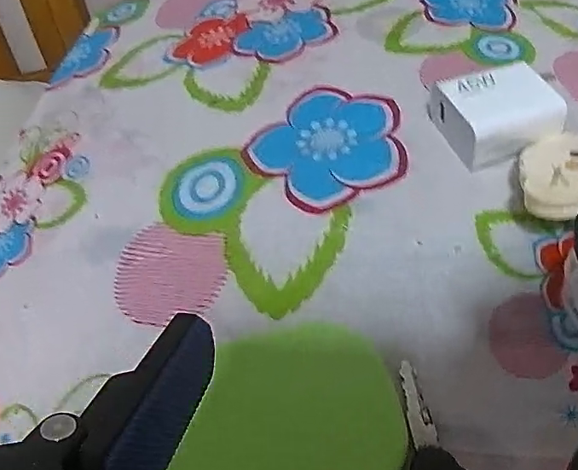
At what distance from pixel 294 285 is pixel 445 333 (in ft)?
0.214

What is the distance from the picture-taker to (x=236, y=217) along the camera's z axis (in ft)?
0.819

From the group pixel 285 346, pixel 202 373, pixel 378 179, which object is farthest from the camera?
pixel 378 179

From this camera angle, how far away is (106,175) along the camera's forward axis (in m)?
0.284

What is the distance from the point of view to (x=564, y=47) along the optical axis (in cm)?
29.6

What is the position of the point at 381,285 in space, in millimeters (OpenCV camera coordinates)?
(38, 21, 214)

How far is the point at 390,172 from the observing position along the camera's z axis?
251 mm

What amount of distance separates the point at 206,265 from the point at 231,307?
0.085 ft

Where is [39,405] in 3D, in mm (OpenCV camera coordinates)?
(-111, 75, 202)

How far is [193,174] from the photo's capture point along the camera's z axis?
272mm

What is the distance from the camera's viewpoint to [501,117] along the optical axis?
227mm

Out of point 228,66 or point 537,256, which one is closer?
point 537,256

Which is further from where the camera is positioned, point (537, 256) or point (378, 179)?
point (378, 179)

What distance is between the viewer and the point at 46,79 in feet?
2.402

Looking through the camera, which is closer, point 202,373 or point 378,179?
point 202,373

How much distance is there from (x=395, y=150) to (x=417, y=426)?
0.140 metres

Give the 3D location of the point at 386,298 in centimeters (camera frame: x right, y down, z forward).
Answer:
(3.9, 2.6, 20.9)

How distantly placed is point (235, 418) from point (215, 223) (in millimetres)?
99

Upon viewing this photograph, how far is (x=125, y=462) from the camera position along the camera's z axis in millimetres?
80

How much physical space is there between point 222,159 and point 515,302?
6.44 inches

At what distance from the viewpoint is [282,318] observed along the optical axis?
21.2 centimetres

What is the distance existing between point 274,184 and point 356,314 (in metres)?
0.083

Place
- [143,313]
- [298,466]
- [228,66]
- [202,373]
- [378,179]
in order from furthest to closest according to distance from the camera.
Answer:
[228,66]
[378,179]
[143,313]
[298,466]
[202,373]
